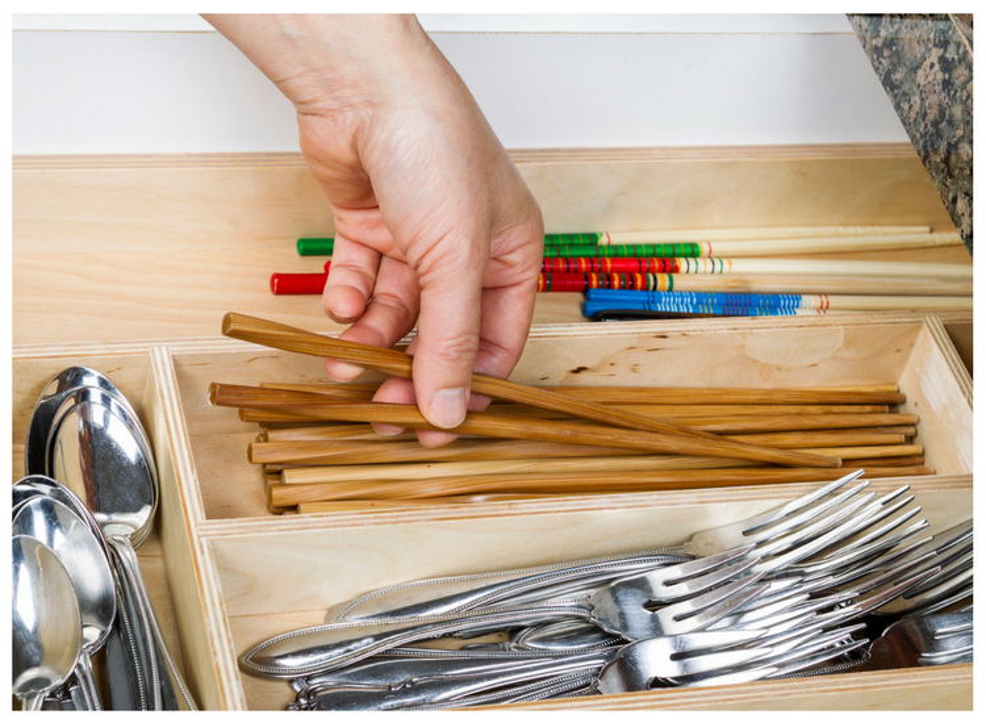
<question>the bundle of wooden chopsticks at pixel <551, 434> further than 0.27 metres from cam
a) Yes b) No</question>
<answer>a) Yes</answer>
<question>Can you tell me which is farther away, the striped chopstick at pixel <686, 237> or the utensil drawer organizer at pixel <368, 552>?
a) the utensil drawer organizer b) the striped chopstick</question>
<answer>b) the striped chopstick</answer>
<question>What's the depth to the spot at <700, 287>?
a) 0.505 metres b) 0.136 metres c) 0.262 metres d) 0.070 metres</question>
<answer>a) 0.505 metres</answer>
<question>Which of these is closer to the viewer: the spot at <575, 26> or the spot at <948, 560>?
a) the spot at <948, 560> b) the spot at <575, 26></question>
<answer>a) the spot at <948, 560></answer>
<question>At what distance from the camera does the spot at <865, 232> appear?
a) 0.538 metres b) 0.854 metres c) 2.147 metres d) 1.354 metres</question>
<answer>a) 0.538 metres</answer>
<question>Roughly how far is the striped chopstick at pixel <686, 237> from the spot at <865, 232> in the actual scene?
a) 0.140 metres b) 0.072 metres</question>
<answer>b) 0.072 metres</answer>
